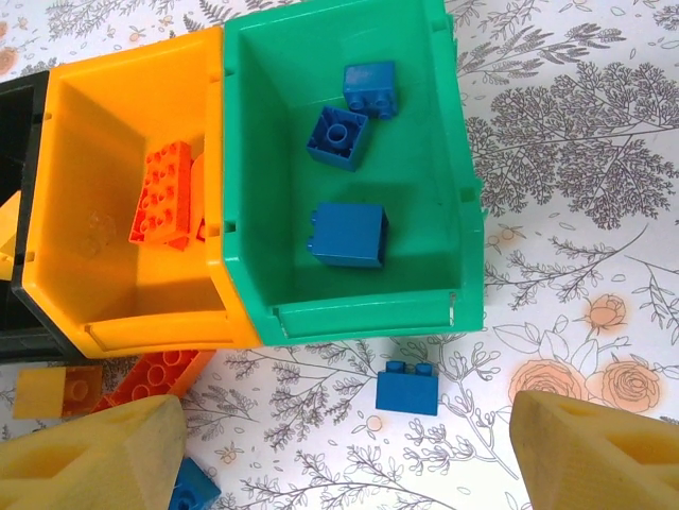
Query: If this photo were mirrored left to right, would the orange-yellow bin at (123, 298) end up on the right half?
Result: yes
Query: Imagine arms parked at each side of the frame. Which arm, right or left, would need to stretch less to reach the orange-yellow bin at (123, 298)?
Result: left
